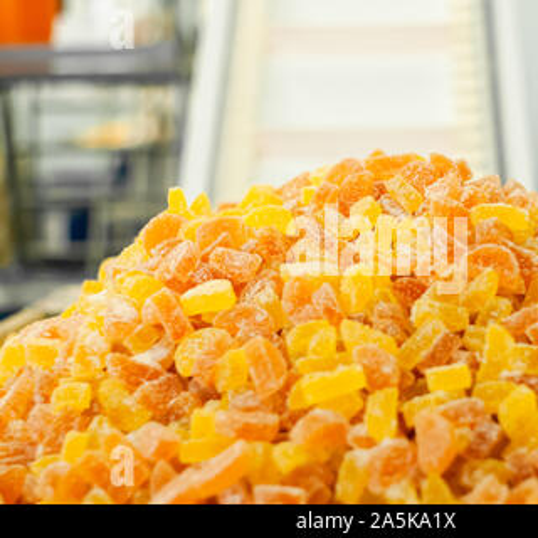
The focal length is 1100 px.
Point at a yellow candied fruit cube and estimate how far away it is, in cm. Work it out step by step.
Position in the image: (332, 384)
Endpoints: (301, 392), (363, 375)
Span in pixels = √((363 - 301)² + (392 - 375)²) = 64 px
Actual span ≈ 2.6 cm
Distance = focal length × actual span / span in pixels = 1100 × 2.6 / 64 = 44.7 cm
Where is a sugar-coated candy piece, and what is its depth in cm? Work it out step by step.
Position in the image: (205, 478)
Endpoints: (152, 503), (247, 454)
Span in pixels = √((247 - 152)² + (503 - 454)²) = 107 px
Actual span ≈ 4.1 cm
Distance = focal length × actual span / span in pixels = 1100 × 4.1 / 107 = 42.1 cm
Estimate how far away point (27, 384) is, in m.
0.51
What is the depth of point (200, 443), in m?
0.44
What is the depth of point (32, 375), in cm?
51.1
